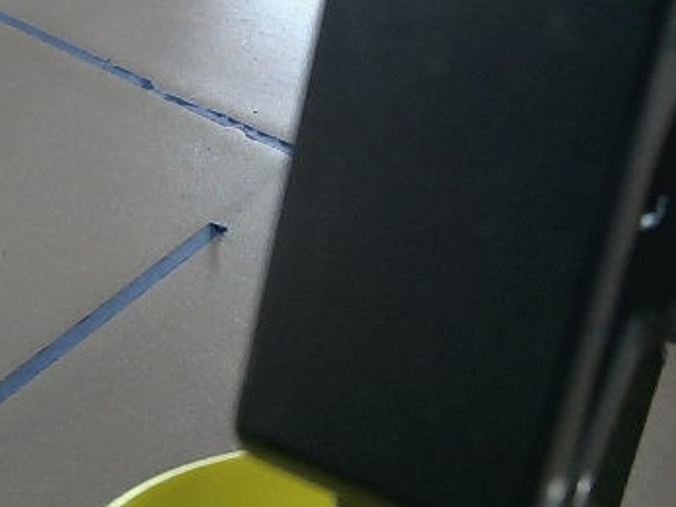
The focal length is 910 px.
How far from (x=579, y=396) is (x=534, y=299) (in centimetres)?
1.2

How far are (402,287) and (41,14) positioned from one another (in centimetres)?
65.7

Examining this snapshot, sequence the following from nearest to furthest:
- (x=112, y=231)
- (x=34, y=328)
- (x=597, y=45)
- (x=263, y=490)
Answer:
(x=597, y=45) → (x=263, y=490) → (x=34, y=328) → (x=112, y=231)

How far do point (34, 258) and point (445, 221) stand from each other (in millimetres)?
409

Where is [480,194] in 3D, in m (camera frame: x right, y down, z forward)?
(0.016, -0.007, 0.103)

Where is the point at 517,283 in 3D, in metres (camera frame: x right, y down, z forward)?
(0.020, 0.003, 0.102)

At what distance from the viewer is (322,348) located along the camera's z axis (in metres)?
0.110

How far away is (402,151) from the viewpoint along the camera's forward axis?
10.5 centimetres

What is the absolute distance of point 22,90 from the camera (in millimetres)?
601

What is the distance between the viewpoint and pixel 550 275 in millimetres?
101

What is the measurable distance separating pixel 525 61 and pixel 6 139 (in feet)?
1.680

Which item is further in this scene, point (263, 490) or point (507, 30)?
point (263, 490)

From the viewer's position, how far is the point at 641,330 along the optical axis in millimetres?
121

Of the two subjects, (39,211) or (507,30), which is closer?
(507,30)

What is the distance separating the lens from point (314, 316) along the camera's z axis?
110 millimetres

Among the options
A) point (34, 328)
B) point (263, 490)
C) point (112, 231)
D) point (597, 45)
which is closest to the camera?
point (597, 45)

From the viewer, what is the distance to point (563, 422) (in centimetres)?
10.3

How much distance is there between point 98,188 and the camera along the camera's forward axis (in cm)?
52.8

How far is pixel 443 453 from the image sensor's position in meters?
0.106

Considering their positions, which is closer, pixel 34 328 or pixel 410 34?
pixel 410 34

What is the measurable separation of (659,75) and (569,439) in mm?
41

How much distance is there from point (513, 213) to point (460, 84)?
15 mm

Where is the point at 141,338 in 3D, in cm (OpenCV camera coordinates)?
(-9.6, 4.2, 43.7)
